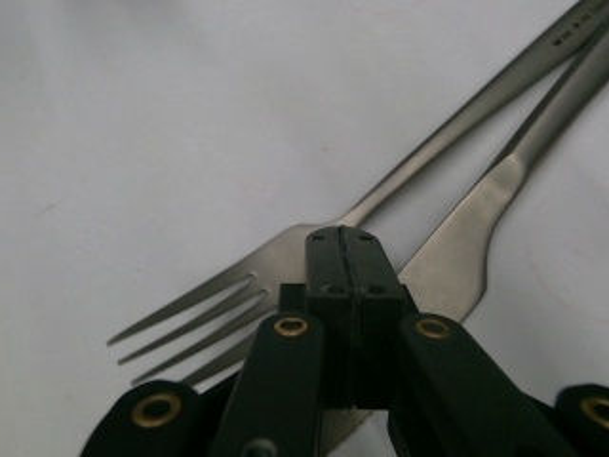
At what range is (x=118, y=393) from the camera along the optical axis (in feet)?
0.356

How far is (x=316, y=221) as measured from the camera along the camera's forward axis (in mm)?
122

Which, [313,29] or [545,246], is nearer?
[545,246]

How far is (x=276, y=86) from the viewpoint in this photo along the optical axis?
0.459 ft

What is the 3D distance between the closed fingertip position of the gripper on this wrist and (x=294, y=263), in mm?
11

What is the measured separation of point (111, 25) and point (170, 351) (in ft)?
0.410

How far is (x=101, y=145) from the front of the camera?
0.448ft

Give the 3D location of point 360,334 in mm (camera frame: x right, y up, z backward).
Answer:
(9, -18, -70)

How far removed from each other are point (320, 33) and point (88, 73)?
8.5 cm

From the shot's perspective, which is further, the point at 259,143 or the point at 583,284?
the point at 259,143

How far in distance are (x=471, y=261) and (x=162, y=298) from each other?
87 mm

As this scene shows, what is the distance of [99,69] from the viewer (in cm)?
14.8

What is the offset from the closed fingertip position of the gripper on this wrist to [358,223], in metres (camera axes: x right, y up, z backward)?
(0.009, 0.008, -0.007)

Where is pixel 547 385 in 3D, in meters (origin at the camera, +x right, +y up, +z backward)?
(0.060, -0.039, -0.103)

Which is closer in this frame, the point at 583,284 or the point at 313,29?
the point at 583,284

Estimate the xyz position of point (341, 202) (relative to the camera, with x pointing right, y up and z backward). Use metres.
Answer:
(0.011, 0.008, -0.123)

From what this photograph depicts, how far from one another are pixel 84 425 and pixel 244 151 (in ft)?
0.292

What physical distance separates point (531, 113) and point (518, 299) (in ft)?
0.193

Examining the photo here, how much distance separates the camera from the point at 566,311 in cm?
10.8

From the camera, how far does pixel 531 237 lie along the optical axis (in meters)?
0.116

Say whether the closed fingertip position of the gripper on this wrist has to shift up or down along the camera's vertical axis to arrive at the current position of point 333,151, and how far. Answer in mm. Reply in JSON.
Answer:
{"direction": "up", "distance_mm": 31}

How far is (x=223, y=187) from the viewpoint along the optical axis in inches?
5.03

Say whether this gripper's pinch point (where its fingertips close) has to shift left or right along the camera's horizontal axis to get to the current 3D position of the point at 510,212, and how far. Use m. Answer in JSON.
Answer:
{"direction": "right", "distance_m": 0.052}

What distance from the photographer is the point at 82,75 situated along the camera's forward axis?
148 mm
